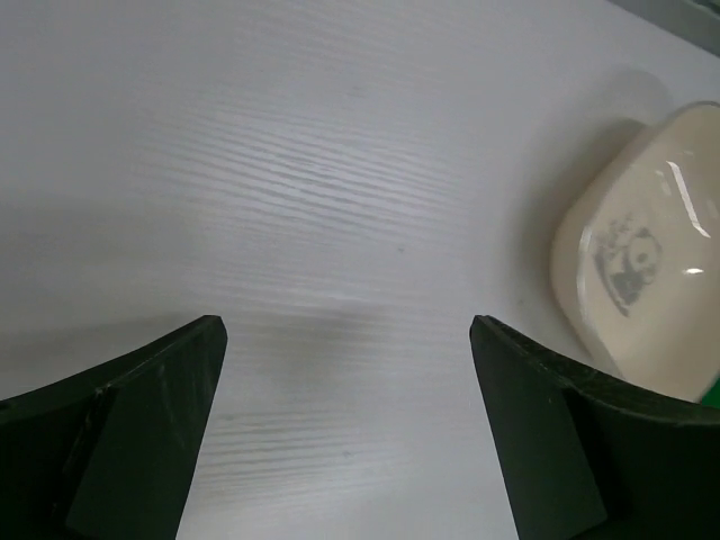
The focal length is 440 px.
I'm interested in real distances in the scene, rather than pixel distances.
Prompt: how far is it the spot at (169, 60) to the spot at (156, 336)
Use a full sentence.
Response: The distance separating the spot at (169, 60) and the spot at (156, 336) is roughly 9.8 cm.

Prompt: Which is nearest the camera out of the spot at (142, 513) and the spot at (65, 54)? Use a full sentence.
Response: The spot at (142, 513) and the spot at (65, 54) differ in depth, and the closer of them is the spot at (142, 513).

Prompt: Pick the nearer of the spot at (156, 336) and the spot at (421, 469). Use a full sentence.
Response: The nearer to the camera, of the spot at (156, 336) and the spot at (421, 469), is the spot at (156, 336).

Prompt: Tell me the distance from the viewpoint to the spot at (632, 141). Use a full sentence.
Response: The depth of the spot at (632, 141) is 23.4 cm.

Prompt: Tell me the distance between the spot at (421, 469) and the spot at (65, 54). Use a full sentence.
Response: The 3D distance between the spot at (421, 469) and the spot at (65, 54) comes to 22.1 cm.

